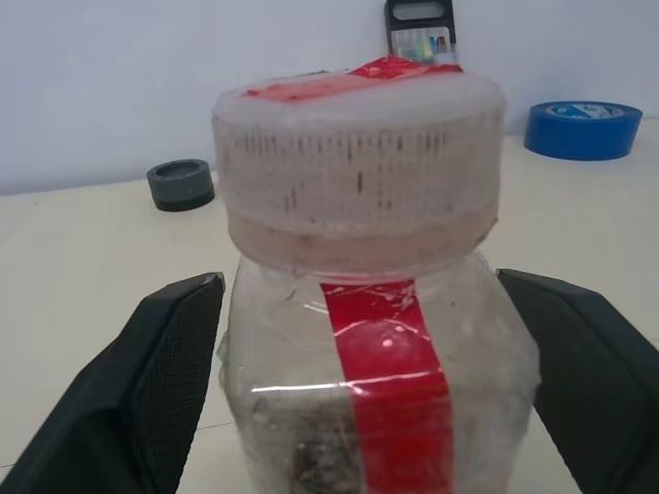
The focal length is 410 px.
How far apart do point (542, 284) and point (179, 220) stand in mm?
357

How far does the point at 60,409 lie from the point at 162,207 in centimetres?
37.4

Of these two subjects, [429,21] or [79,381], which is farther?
[429,21]

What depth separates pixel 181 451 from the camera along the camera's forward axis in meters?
0.072

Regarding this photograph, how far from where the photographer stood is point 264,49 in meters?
0.447

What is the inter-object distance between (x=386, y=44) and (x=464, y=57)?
10.3cm

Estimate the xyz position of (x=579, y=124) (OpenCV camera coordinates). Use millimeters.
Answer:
(277, -139, 441)

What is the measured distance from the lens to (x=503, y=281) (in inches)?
3.64

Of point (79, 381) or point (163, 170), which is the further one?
point (163, 170)

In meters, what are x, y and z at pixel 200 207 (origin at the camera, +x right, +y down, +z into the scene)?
(-0.131, -0.041, 0.404)

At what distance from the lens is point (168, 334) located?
0.221 feet

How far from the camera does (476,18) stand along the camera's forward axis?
477 millimetres

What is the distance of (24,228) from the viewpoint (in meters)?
0.384

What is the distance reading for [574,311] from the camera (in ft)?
0.230

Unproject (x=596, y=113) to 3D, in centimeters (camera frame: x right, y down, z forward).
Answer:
(32.8, -16.6, 48.7)

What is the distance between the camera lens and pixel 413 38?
45.8 centimetres

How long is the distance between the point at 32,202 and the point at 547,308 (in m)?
0.526

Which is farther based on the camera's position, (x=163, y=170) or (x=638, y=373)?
(x=163, y=170)

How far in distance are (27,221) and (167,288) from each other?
0.416 meters

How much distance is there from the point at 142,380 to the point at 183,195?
0.359m

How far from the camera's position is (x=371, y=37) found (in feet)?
1.536
